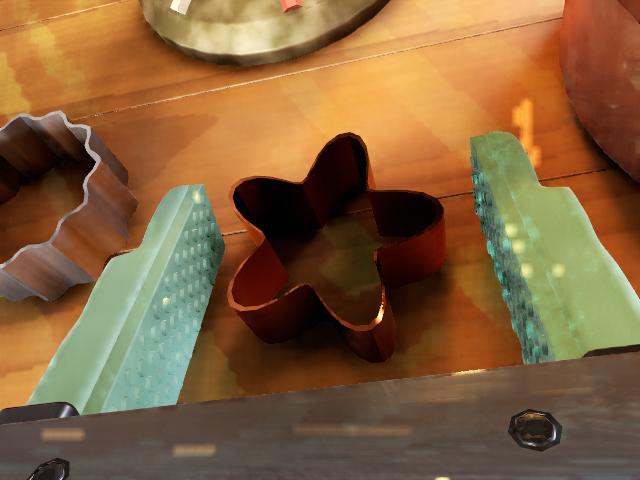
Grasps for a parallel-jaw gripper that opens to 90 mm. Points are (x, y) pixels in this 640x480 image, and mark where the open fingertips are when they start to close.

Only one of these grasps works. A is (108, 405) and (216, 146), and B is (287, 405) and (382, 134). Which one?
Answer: B

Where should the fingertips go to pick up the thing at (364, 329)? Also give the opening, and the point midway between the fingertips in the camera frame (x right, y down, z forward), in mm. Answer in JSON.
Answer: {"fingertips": [[205, 225], [491, 292]], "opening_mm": 77, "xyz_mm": [4, 4, 154]}

